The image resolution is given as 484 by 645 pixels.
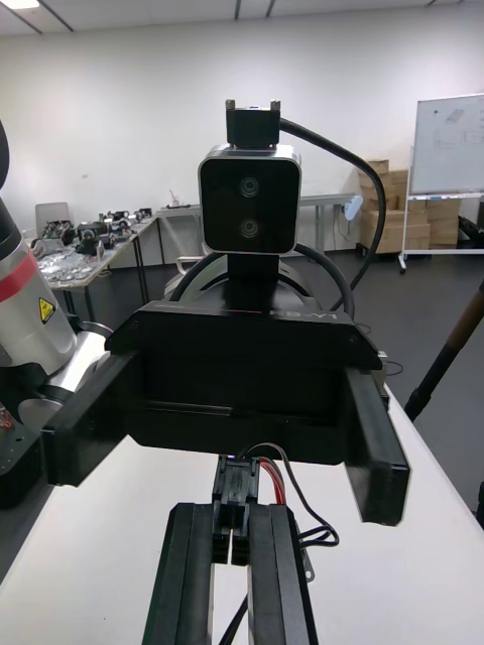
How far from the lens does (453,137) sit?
3840 millimetres

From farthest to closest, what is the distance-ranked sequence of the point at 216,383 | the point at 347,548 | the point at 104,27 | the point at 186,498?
the point at 104,27, the point at 186,498, the point at 347,548, the point at 216,383

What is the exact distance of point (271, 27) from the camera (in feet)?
13.366

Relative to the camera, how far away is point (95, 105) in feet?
14.102

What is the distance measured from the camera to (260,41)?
411.2 cm

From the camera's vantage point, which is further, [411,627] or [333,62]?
[333,62]

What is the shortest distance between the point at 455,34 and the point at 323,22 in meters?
1.392

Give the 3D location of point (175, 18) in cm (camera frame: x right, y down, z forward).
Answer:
(-61.7, -311.9, 400.1)

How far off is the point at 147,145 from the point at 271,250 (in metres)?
4.817

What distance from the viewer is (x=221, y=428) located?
0.174m

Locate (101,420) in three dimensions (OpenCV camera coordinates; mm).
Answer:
(-50, 36, 145)

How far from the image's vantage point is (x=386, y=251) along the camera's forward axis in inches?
177.88

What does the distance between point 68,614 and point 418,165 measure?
448.4 cm

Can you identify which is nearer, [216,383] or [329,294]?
[216,383]

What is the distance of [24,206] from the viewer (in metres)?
4.641

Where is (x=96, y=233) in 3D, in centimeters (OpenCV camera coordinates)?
(-111.7, -72.2, 315.4)

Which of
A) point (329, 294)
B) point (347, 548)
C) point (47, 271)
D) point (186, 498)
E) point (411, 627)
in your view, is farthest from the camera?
point (329, 294)

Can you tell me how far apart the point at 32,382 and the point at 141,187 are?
461.8 centimetres

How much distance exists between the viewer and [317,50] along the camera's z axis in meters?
4.143

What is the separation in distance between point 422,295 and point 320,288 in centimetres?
93.9

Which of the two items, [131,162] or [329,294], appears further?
[131,162]

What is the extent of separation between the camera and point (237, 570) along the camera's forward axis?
561mm

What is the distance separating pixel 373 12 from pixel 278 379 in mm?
5253
